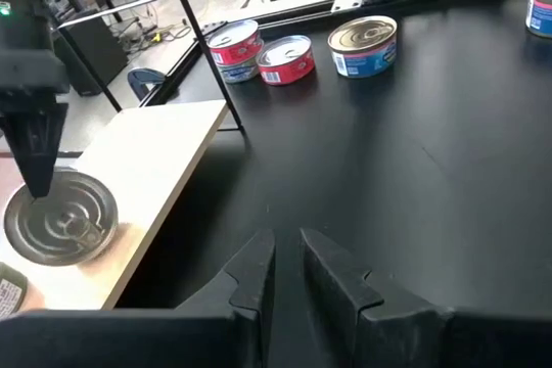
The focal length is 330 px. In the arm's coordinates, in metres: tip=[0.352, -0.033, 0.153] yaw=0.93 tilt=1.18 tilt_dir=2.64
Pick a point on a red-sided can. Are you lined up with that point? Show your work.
Red-sided can: at (285, 60)
Going straight down, the gripper lands: below the picture
Offset right in the picture ≈ -0.010 m
Offset up in the picture ≈ 0.409 m
Picture right, in the arm's axes = (cos(yaw), sin(yaw)) = (cos(0.93), sin(0.93)) = (0.598, 0.802)
Picture up, in the arm's axes = (-sin(yaw), cos(yaw)) = (-0.802, 0.598)
Move = offset right * picture right + offset up * picture up = -0.010 * (0.598, 0.802) + 0.409 * (-0.802, 0.598) = (-0.334, 0.237) m
Target = tip + move = (0.352, -0.033) + (-0.334, 0.237) = (0.018, 0.204) m
Distance to move = sqrt((-0.334)^2 + 0.237^2) = 0.410 m
Lined up (within 0.02 m)? 0.410 >= 0.02, so no
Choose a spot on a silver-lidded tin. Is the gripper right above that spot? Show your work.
Silver-lidded tin: at (58, 225)
Going straight down, the gripper lands: below the picture
Offset right in the picture ≈ -0.228 m
Offset up in the picture ≈ 0.124 m
Picture right, in the arm's axes = (cos(yaw), sin(yaw)) = (cos(0.93), sin(0.93)) = (0.598, 0.802)
Picture up, in the arm's axes = (-sin(yaw), cos(yaw)) = (-0.802, 0.598)
Move = offset right * picture right + offset up * picture up = -0.228 * (0.598, 0.802) + 0.124 * (-0.802, 0.598) = (-0.236, -0.109) m
Target = tip + move = (0.352, -0.033) + (-0.236, -0.109) = (0.116, -0.142) m
Distance to move = sqrt((-0.236)^2 + (-0.109)^2) = 0.260 m
Lined up (within 0.02 m)? 0.260 >= 0.02, so no
